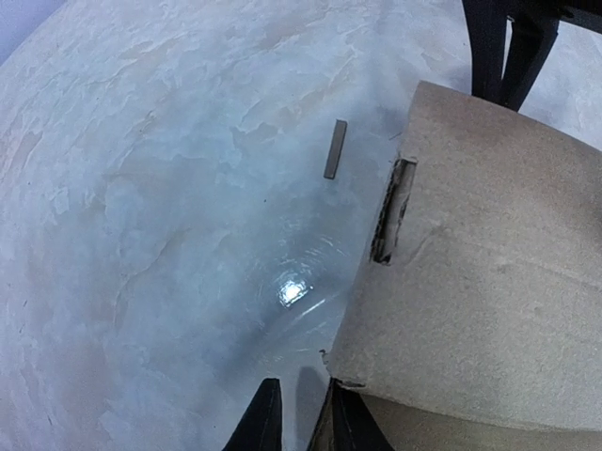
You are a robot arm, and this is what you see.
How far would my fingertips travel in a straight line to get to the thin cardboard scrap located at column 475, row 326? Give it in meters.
0.054

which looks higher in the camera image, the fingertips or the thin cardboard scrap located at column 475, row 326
the thin cardboard scrap located at column 475, row 326

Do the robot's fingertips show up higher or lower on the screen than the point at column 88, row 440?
higher

